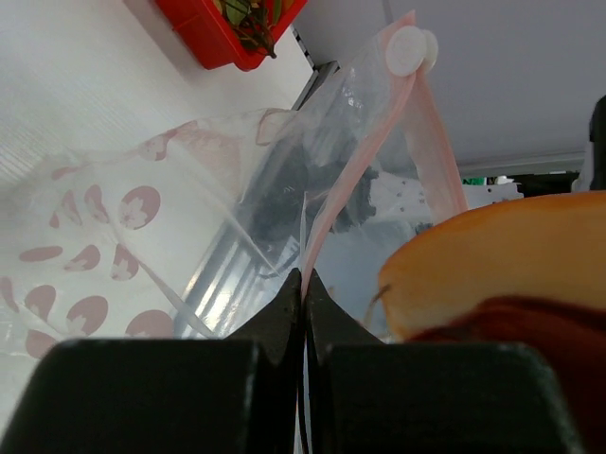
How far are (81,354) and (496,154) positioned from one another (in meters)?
0.814

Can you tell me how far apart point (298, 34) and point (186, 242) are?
0.453 metres

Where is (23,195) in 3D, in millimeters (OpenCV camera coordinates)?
(-233, -29, 302)

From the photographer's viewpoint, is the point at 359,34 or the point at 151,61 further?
the point at 359,34

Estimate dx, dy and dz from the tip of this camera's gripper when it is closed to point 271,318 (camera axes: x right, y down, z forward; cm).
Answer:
(-0.7, 0.4, -5.7)

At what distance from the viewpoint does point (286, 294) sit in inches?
4.38

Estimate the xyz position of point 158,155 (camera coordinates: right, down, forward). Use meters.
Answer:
(-0.163, -0.082, 0.407)

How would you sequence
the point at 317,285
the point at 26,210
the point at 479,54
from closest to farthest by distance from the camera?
1. the point at 317,285
2. the point at 26,210
3. the point at 479,54

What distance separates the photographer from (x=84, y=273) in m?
0.342

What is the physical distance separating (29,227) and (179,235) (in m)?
0.151

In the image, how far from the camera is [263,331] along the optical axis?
0.083 m

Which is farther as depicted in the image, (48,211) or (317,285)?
(48,211)

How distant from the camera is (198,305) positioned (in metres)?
0.449

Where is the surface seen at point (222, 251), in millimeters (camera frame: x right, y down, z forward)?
(-109, 27, 479)

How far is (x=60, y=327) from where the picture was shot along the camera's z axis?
0.322 metres

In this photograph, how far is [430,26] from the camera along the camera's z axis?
58.1 centimetres

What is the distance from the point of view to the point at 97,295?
35.0 centimetres

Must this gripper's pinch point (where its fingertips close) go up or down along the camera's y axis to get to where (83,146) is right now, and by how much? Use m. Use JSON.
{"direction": "up", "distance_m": 0.095}

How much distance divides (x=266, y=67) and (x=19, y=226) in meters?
0.382

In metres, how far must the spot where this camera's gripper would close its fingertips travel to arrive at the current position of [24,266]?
0.278

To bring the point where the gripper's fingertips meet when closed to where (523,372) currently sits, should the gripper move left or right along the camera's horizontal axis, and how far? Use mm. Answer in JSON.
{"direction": "right", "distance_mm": 21}

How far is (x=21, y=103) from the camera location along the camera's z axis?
30.1 centimetres

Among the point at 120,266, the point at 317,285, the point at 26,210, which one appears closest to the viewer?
the point at 317,285

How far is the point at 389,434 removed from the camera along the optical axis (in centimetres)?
2.9

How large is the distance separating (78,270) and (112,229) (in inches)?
1.98

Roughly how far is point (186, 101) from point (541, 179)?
456 mm

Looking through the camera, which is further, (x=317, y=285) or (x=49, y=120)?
(x=49, y=120)
